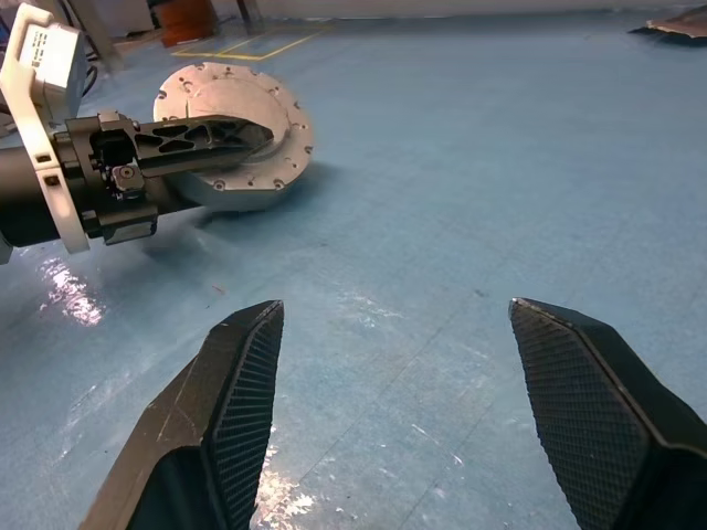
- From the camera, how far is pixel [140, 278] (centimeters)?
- That's 28.4cm.
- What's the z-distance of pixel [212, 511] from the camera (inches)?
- Close to 2.5in.
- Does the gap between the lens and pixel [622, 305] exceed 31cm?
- no
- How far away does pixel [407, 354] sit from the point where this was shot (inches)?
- Maybe 7.6in.
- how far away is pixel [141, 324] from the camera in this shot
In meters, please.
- Looks like 0.251m.
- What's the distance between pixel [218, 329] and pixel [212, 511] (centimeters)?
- I get 3.0cm.
